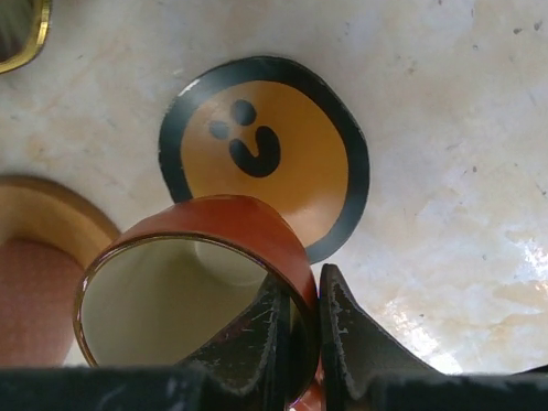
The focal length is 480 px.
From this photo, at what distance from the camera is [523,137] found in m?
0.152

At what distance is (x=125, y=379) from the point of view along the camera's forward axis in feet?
0.113

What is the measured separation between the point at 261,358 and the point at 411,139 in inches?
4.31

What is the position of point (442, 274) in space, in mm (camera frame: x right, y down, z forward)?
(70, 29, 191)

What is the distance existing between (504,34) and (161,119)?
0.123 metres

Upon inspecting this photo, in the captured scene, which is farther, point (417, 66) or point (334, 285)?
point (417, 66)

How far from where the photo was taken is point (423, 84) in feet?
0.499

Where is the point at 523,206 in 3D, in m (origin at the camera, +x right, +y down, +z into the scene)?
(0.091, 0.000, 0.166)

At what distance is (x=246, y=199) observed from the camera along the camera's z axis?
15.4 cm

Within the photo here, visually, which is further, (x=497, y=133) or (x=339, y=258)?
(x=339, y=258)

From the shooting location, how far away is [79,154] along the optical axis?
20.5cm

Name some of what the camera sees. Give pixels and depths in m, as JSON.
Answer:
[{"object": "small orange mug", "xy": [218, 215], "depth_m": 0.130}, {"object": "smiley-face coaster", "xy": [265, 149], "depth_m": 0.179}]

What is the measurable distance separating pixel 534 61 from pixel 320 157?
77mm

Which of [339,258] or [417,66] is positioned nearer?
[417,66]

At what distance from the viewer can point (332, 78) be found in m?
0.159

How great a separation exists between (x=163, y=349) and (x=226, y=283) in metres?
0.029

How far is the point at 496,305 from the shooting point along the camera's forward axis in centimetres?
19.2

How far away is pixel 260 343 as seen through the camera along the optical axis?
8.6 centimetres
